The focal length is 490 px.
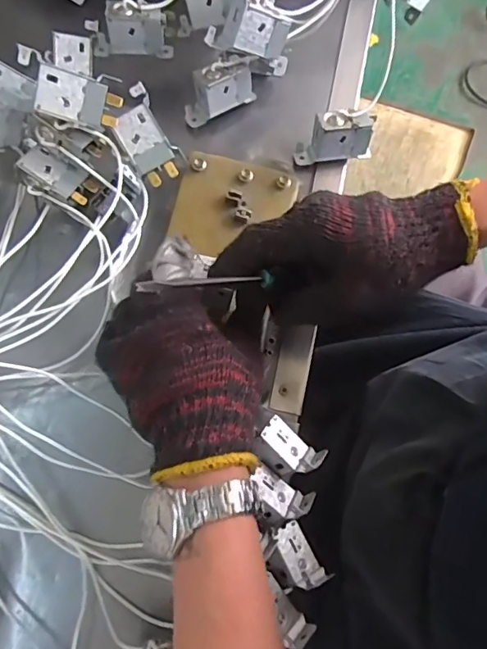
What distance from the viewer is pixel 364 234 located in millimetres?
288

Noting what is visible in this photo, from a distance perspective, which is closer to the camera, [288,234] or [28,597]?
[288,234]

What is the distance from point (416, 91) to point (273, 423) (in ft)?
4.276

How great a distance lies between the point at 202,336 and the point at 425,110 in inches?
50.34

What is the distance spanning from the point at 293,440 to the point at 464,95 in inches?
52.25

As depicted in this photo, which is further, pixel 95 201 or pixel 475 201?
pixel 95 201

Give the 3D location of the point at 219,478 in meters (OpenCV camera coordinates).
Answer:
(-0.013, 0.083, 0.264)

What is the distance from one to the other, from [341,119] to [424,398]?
0.767ft

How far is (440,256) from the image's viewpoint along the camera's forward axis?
297 mm

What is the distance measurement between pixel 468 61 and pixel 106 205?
133.8 centimetres

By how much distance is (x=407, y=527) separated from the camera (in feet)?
1.072

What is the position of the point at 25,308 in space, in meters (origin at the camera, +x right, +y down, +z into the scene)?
(-0.152, -0.011, 0.345)

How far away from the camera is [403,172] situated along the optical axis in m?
1.271

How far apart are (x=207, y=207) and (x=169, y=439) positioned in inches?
8.29

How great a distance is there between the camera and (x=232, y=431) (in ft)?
0.919

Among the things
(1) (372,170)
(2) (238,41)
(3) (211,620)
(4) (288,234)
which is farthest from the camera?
(1) (372,170)

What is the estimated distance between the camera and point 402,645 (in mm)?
327

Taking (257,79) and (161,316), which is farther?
(257,79)

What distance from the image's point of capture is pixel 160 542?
265mm

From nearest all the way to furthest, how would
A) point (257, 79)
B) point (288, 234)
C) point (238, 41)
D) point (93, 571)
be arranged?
point (288, 234) → point (93, 571) → point (238, 41) → point (257, 79)

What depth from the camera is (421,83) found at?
133.5cm

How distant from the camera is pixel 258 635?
0.754 feet

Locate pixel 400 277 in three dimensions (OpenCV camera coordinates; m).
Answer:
(0.093, -0.028, 0.294)
